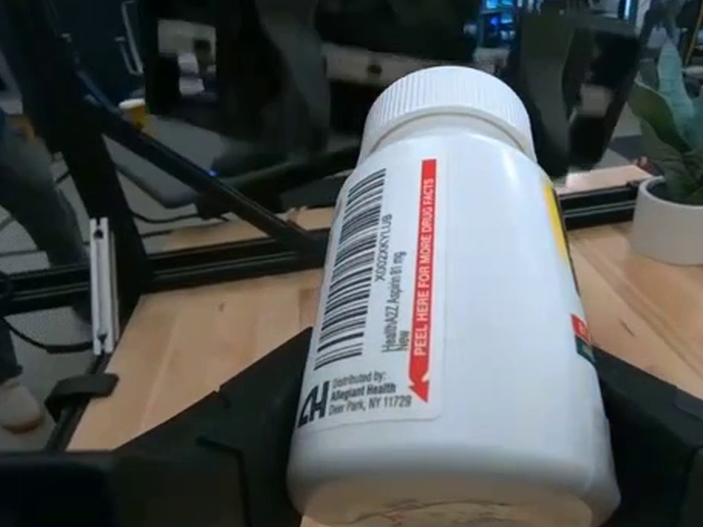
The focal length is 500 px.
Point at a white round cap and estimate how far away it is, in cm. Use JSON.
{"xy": [442, 91], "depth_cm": 10.8}
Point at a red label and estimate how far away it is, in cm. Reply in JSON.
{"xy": [428, 173], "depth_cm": 9.1}
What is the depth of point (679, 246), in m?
0.568
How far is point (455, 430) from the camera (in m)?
0.062
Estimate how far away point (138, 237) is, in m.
0.595
